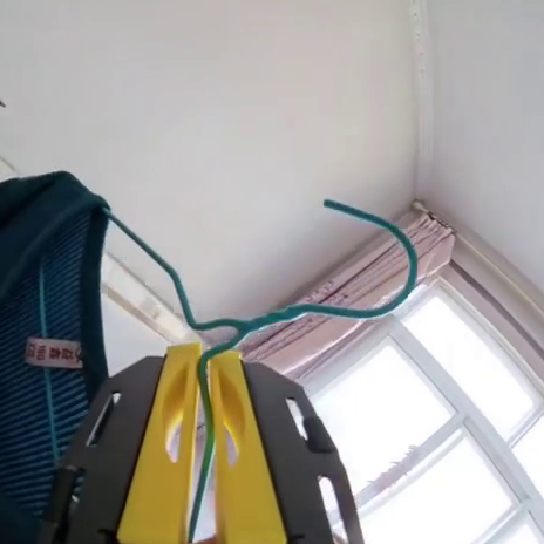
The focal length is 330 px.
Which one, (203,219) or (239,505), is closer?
(239,505)

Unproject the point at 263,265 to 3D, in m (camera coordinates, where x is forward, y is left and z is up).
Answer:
(2.030, 0.052, 0.041)

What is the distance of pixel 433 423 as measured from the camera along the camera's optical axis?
2134mm

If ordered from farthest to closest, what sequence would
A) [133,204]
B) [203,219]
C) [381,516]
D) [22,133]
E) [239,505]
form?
1. [381,516]
2. [203,219]
3. [133,204]
4. [22,133]
5. [239,505]

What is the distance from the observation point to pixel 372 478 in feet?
6.625

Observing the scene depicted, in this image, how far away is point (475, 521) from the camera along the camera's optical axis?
1654 millimetres

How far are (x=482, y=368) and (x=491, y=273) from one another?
0.729 m

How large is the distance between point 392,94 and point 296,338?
5.695ft

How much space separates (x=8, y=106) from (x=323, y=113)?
144.7 centimetres

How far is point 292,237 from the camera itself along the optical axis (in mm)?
2064

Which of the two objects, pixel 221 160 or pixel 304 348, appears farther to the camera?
pixel 304 348

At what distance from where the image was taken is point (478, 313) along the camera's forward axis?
7.835 ft

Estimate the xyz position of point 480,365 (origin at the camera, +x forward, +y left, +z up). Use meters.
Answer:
(2.267, -1.646, -0.616)

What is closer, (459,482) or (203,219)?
(203,219)

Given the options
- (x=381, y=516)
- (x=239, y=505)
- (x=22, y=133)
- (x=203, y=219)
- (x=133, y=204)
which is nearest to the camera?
(x=239, y=505)

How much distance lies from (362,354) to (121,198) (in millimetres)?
2085

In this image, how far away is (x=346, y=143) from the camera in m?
1.930

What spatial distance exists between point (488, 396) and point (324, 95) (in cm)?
226.8

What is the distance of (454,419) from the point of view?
210.2cm

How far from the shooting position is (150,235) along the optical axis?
1452mm

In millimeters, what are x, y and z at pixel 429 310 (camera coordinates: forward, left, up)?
(2643, -1328, -261)

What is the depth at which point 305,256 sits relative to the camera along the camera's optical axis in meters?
2.239

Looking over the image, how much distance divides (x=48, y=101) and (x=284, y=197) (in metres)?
1.253
